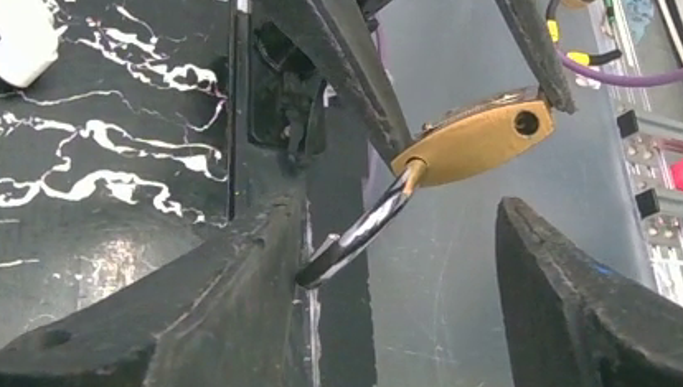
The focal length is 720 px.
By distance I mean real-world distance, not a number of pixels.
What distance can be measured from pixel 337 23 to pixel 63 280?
397mm

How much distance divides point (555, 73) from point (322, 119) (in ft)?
1.614

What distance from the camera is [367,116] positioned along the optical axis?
0.164 meters

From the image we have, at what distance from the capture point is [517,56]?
82.7cm

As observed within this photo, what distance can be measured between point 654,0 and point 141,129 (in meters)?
2.488

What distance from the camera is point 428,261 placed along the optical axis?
65.1 centimetres

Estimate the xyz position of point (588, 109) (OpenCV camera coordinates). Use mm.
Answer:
(307, -104, 859)

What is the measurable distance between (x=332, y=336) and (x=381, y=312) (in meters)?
0.053

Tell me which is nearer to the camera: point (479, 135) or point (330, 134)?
point (479, 135)

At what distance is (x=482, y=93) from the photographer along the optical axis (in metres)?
0.773

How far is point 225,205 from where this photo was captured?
1.882ft

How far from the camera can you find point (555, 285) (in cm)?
9.2

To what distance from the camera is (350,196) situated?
2.085ft

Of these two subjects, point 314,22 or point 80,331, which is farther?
point 314,22

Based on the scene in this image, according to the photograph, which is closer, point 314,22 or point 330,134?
point 314,22

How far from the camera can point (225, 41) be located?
629mm

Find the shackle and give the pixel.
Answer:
(358, 231)

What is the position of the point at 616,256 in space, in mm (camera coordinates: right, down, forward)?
(309, 71, 787)
